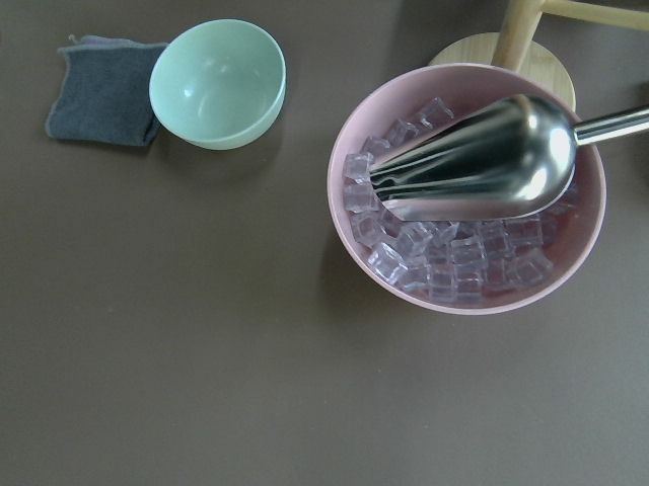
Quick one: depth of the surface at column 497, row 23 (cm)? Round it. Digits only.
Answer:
49
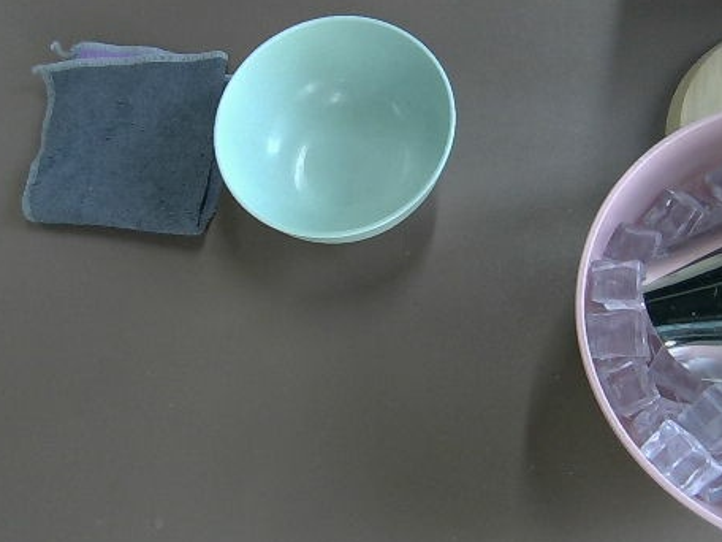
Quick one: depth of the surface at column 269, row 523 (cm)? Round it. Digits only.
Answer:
40
